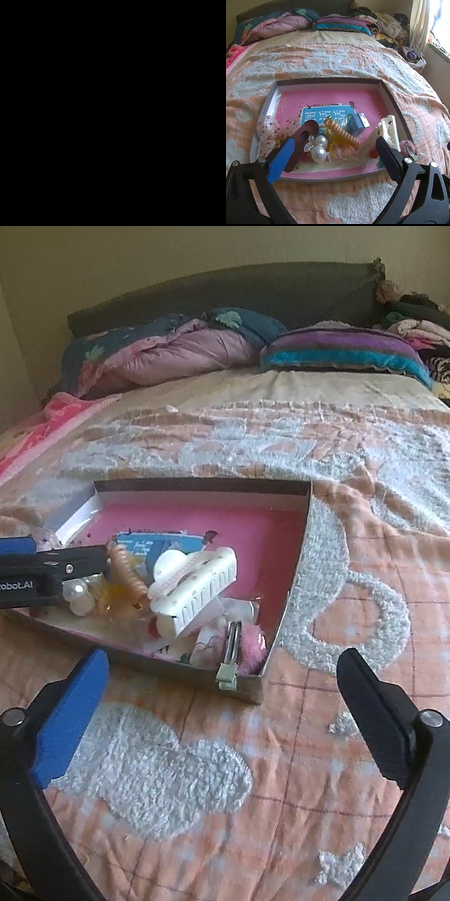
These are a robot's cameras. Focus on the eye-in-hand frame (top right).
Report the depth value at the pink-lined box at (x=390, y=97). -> Roughly 253 millimetres from the viewpoint.
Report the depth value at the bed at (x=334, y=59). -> Roughly 412 millimetres from the viewpoint.
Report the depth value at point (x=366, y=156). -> Roughly 171 millimetres from the viewpoint.
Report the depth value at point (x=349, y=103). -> Roughly 261 millimetres from the viewpoint.
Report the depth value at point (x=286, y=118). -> Roughly 218 millimetres from the viewpoint.
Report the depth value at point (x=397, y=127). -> Roughly 221 millimetres from the viewpoint.
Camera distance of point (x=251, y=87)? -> Maybe 267 millimetres.
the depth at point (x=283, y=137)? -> Roughly 166 millimetres.
